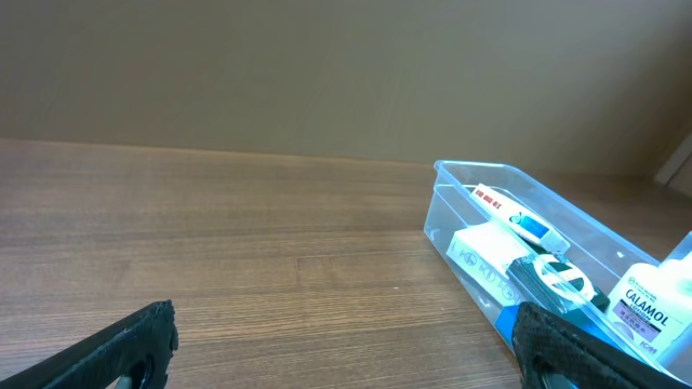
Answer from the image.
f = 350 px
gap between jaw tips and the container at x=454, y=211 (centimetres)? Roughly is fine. 34 centimetres
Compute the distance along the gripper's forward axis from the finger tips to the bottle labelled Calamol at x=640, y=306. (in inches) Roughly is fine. 6 inches
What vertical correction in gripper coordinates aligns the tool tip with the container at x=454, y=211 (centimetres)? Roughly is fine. down: 12 centimetres
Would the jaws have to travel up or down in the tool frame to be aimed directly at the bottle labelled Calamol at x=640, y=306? down
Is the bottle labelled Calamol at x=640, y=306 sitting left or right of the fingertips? right
